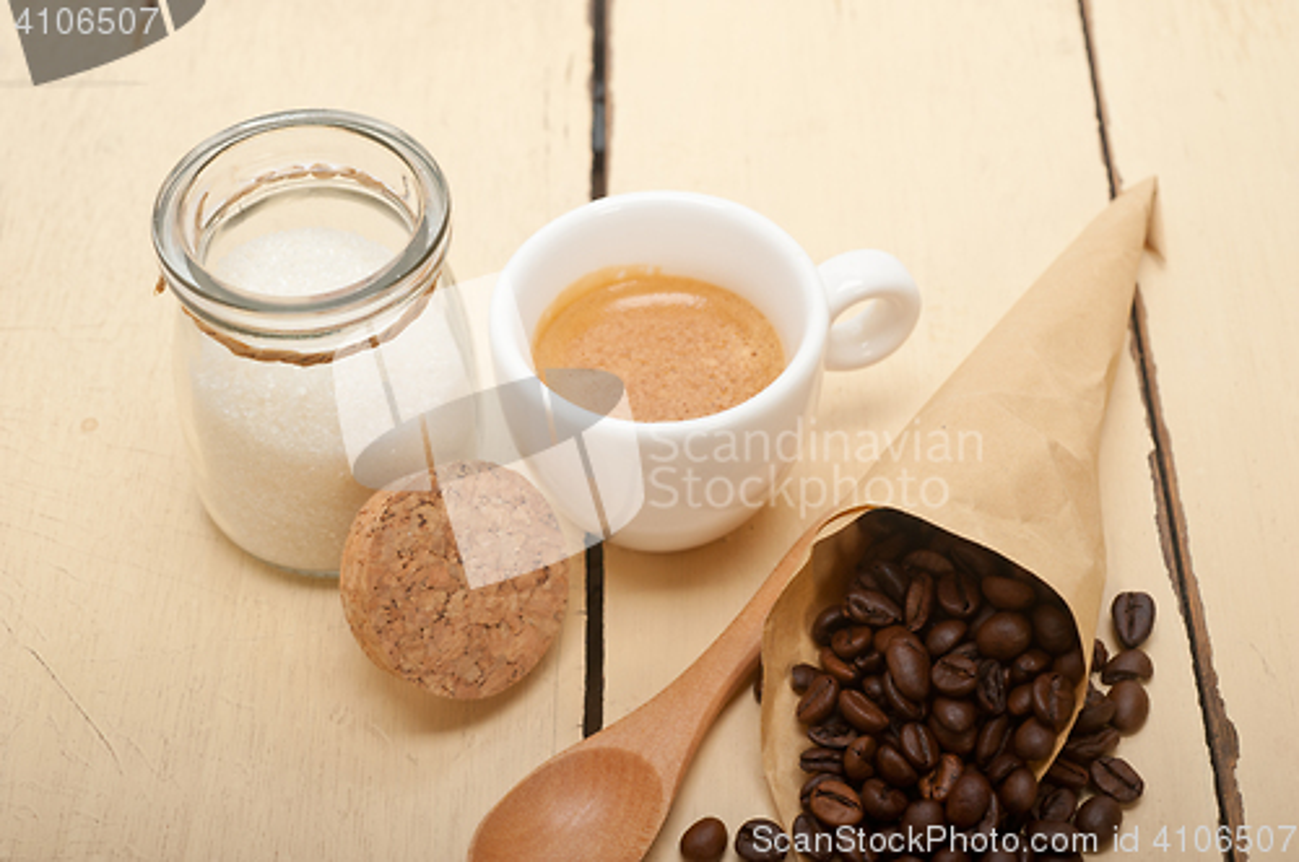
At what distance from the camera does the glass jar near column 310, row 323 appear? 13.7 inches
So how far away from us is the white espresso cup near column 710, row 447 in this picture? 14.3 inches
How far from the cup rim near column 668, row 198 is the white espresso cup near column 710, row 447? 2.4 inches
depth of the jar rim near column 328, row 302 13.5 inches
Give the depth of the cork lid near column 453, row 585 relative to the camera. 15.0 inches
